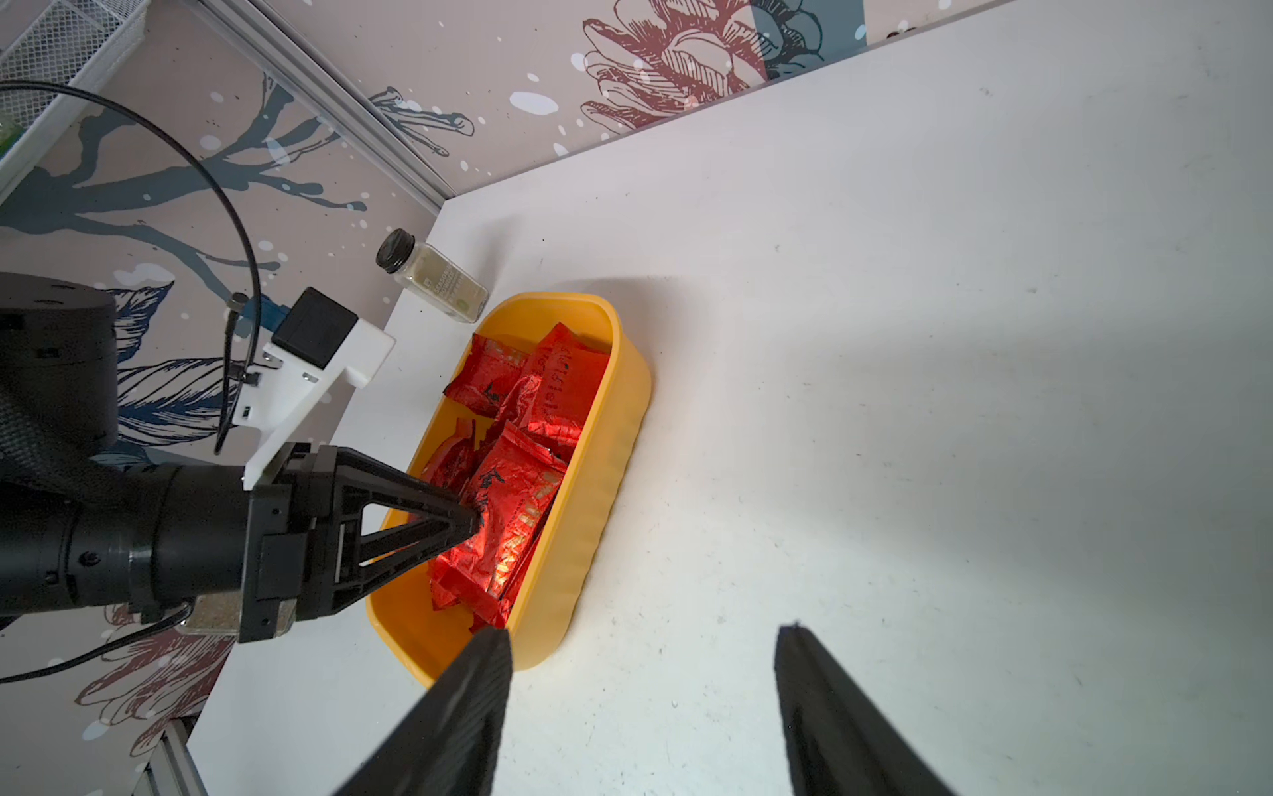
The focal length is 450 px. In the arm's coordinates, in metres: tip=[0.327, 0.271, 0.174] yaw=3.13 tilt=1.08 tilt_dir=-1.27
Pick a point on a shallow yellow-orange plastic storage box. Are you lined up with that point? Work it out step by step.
Shallow yellow-orange plastic storage box: pixel (426, 637)
Where the gripper would land if lowered vertically: (808, 665)
Error right in the image ≈ -0.236 m
Error up in the image ≈ 0.014 m
Image right, in the arm's axes = (cos(yaw), sin(yaw)) = (cos(3.13), sin(3.13)) = (-1.000, 0.012)
Image up, in the arm's axes = (-sin(yaw), cos(yaw)) = (-0.012, -1.000)
Move = error right × image right + error up × image up = -0.236 × (-1.000, 0.012) + 0.014 × (-0.012, -1.000) = (0.236, -0.017) m
Target = tip + move = (0.327, 0.271) + (0.236, -0.017) = (0.563, 0.254) m
Length of the move = √(0.236² + (-0.017)²) = 0.237 m
Lined up (within 0.02 m)? 0.237 ≥ 0.02, so no
